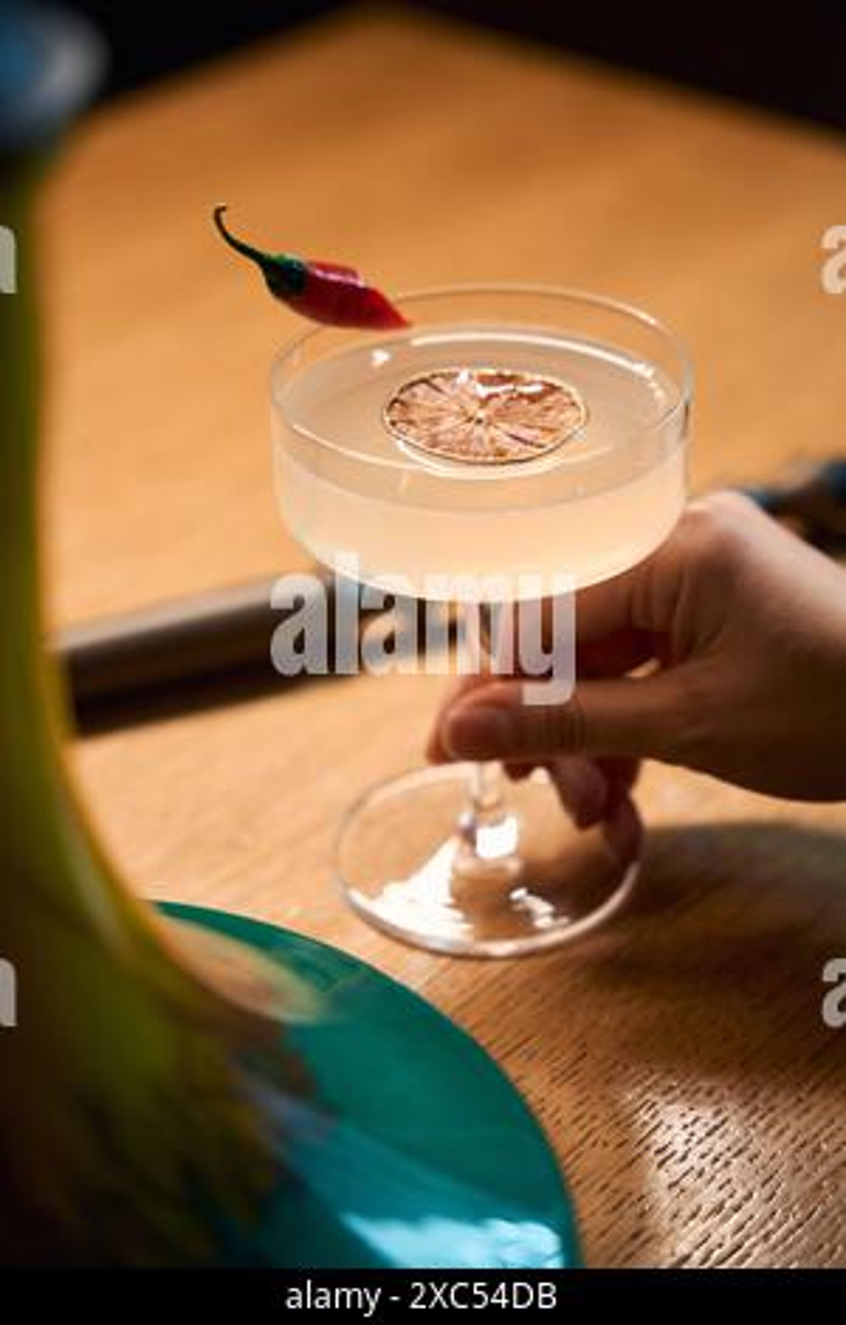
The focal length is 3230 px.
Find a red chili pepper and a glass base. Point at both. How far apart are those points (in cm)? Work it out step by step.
Red chili pepper: pixel (320, 288), depth ≈ 69.8 cm
Glass base: pixel (477, 866), depth ≈ 78.0 cm
Difference in the image plane ≈ 13.5 cm
Depth difference = 78.0 - 69.8 = 8.2 cm
Distance = √(difference in the image plane² + depth difference²) = √(13.5² + 8.2²) = 15.8 cm
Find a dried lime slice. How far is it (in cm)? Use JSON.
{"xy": [483, 415], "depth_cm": 71.6}
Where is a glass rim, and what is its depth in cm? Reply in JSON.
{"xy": [492, 288], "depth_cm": 76.4}
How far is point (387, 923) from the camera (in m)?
0.753
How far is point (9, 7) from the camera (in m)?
0.526
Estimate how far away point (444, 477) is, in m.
0.689
